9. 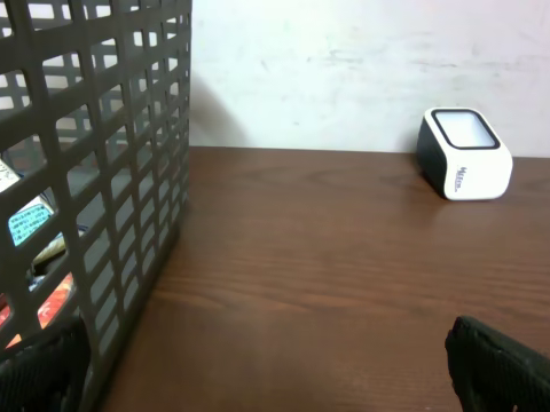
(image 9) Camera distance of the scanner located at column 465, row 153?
~45.5 centimetres.
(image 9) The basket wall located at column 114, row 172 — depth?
~20.9 centimetres.
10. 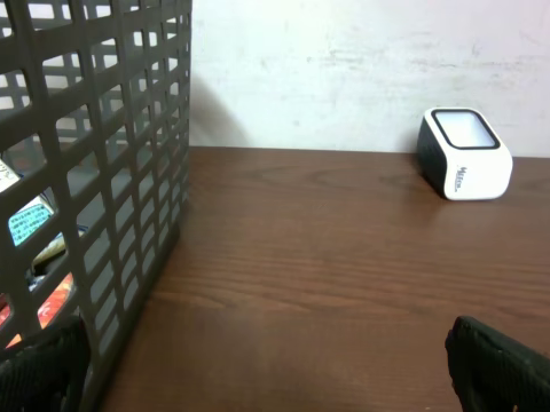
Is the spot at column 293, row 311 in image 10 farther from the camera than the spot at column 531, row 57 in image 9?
Nope.
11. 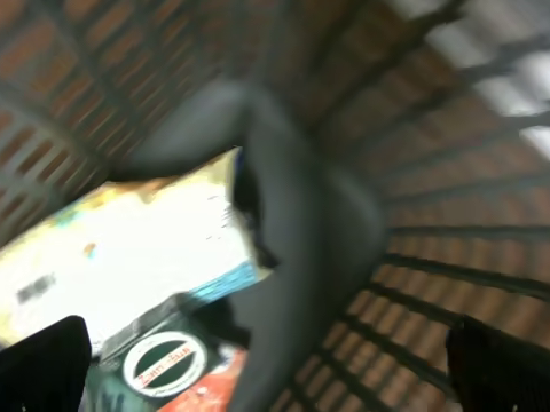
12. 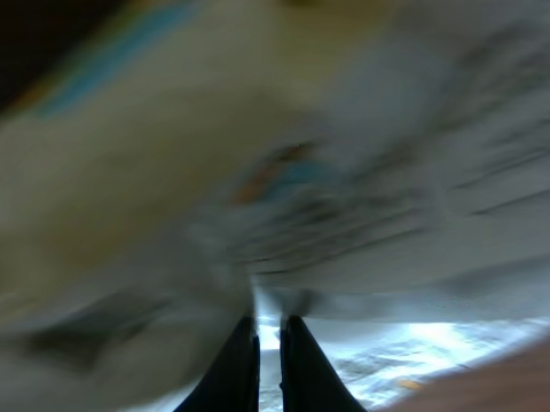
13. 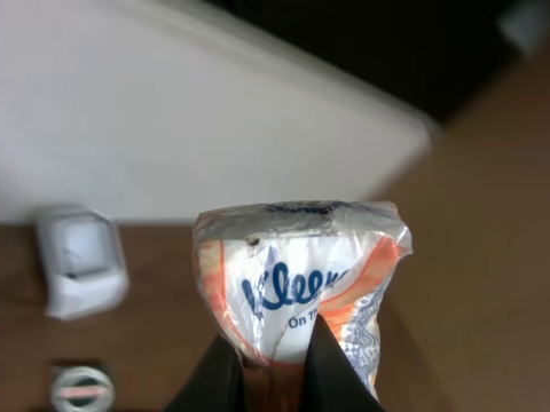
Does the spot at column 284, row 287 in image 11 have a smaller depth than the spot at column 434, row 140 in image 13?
Yep.
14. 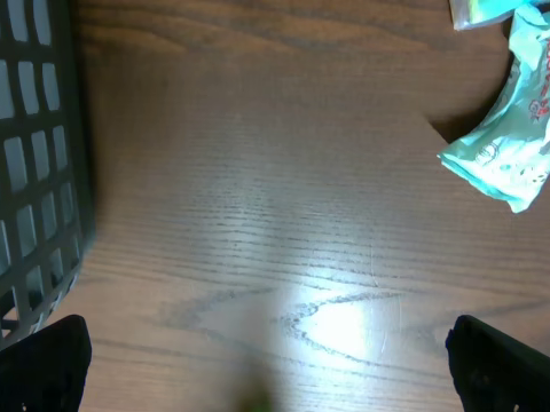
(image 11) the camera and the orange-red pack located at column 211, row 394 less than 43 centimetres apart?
Yep.
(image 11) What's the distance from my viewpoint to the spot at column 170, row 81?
~27.2 centimetres.
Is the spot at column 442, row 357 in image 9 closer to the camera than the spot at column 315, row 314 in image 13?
Nope.
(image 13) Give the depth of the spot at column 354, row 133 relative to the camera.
~68.9 centimetres.
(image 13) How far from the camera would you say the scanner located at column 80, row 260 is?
~48.2 centimetres.
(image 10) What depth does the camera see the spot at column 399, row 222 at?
~43.7 centimetres.
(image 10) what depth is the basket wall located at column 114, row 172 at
~20.9 centimetres.
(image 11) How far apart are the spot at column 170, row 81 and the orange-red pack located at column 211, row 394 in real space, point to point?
~24.7 centimetres.
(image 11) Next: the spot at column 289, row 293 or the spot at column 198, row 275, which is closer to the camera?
The spot at column 198, row 275.
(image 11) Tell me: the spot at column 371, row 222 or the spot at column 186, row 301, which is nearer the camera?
The spot at column 186, row 301.
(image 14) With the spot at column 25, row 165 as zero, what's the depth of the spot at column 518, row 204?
~5.6 centimetres.
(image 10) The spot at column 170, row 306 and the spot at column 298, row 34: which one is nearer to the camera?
The spot at column 170, row 306.
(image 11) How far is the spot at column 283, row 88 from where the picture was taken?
~31.6 centimetres.
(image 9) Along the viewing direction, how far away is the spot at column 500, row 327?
~31.1 centimetres.
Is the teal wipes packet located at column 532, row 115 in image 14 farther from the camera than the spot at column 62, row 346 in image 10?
Yep.
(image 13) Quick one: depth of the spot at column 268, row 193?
~74.5 centimetres.
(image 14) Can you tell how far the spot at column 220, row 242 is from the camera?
~29.6 centimetres.
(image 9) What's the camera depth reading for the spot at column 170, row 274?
~35.6 centimetres.
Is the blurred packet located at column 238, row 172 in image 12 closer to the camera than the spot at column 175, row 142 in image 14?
Yep.
